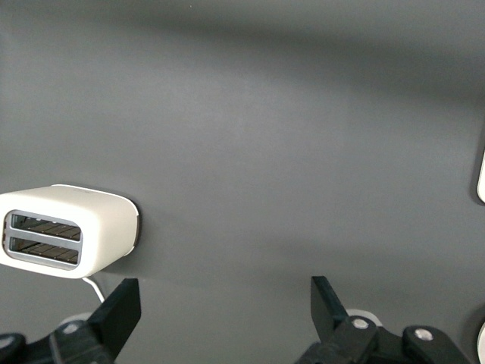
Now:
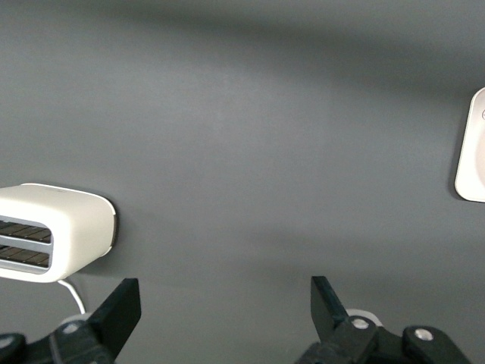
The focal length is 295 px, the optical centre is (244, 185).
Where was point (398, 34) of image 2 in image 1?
[419, 40]
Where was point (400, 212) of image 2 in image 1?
[420, 218]
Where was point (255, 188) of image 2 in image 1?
[274, 191]
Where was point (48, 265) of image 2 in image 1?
[76, 262]
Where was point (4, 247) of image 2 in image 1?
[37, 244]
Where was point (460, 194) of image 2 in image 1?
[482, 200]
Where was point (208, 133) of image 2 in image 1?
[228, 138]
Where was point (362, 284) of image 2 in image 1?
[381, 289]
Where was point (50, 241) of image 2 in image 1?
[79, 239]
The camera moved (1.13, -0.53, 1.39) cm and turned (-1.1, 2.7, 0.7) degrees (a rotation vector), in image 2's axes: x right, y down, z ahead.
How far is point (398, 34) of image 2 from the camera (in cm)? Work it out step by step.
Same point in image 1: (419, 40)
Lens distortion: small
Corrected for the turn = (419, 40) rotated by (1.1, -2.7, -0.7) degrees = (400, 35)
Disparity in x = 400 - 398 = 2 px, too small to triangulate
Estimated depth ≈ 55.8 cm
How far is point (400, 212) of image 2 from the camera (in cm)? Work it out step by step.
Same point in image 1: (420, 218)
Lens distortion: small
Corrected for the turn = (420, 218) rotated by (1.1, -2.7, -0.7) degrees = (402, 209)
Disparity in y = 209 - 212 = -3 px, too small to triangulate
Estimated depth ≈ 59.7 cm
